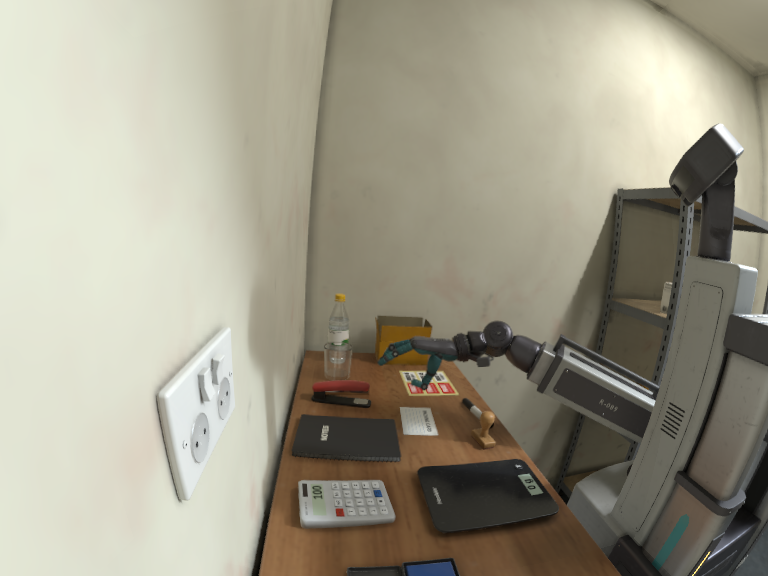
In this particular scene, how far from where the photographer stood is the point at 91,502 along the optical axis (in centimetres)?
10.6

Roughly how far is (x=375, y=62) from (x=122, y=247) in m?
1.260

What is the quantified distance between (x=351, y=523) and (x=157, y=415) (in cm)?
40.8

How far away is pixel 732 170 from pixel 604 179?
106.8 cm

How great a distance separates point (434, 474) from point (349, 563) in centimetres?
24.0

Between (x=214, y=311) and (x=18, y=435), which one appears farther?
(x=214, y=311)

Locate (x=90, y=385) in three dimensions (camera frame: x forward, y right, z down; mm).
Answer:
(120, -126, 42)

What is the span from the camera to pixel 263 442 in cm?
52.6

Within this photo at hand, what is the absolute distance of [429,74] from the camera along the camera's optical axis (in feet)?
3.824

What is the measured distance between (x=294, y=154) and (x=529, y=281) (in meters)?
1.006

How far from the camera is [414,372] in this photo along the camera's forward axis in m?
1.110

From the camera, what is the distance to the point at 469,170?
1.246 metres

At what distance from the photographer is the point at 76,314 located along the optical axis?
11.2 centimetres

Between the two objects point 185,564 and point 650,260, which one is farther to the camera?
point 650,260

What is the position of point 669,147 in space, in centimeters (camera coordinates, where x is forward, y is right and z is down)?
(132.6, 138.1, -68.0)

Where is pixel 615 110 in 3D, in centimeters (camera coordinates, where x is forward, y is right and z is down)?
(126.5, 100.9, -77.4)

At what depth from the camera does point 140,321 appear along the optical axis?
0.169 metres

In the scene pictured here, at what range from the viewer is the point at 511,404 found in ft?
4.724

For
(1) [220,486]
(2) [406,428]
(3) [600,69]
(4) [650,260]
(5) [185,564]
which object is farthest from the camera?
(4) [650,260]

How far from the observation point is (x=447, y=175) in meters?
1.241

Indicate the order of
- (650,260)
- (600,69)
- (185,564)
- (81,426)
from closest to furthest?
(81,426) < (185,564) < (600,69) < (650,260)

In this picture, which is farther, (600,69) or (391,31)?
(600,69)

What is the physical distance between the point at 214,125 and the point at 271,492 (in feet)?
1.952
